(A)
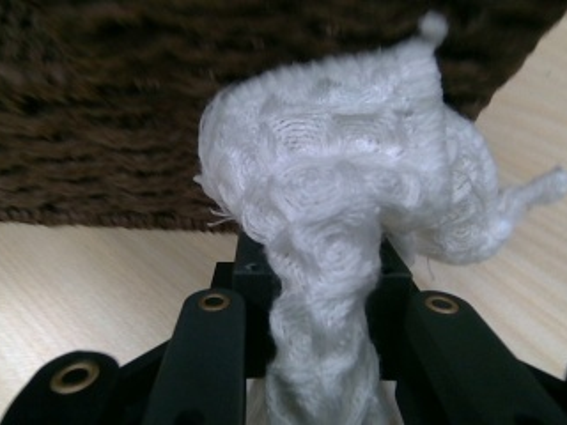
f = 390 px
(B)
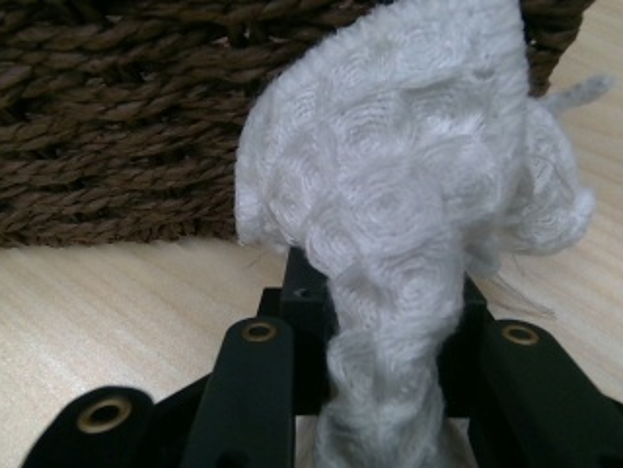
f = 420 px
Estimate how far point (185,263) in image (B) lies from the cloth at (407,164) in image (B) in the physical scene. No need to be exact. Measured in 3D, the distance from the cloth at (407,164) in image (B) to point (185,263) in image (B) is 3 in.
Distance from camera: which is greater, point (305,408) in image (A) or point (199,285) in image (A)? Of the pair point (305,408) in image (A) and point (199,285) in image (A), the one farther out is point (199,285) in image (A).
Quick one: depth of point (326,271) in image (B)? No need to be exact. From the lens, point (326,271) in image (B) is about 3 in away.
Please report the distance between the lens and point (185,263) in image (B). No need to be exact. Along the camera's viewing axis, point (185,263) in image (B) is 5 in out.
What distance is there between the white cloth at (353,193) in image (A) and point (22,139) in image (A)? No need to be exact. The 3D distance between the white cloth at (353,193) in image (A) and point (22,139) in image (A) comes to 4 in.
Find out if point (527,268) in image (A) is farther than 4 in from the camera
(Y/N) Y
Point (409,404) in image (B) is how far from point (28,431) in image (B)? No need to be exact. The 3D distance between point (28,431) in image (B) and point (409,404) in image (B) comes to 4 in.
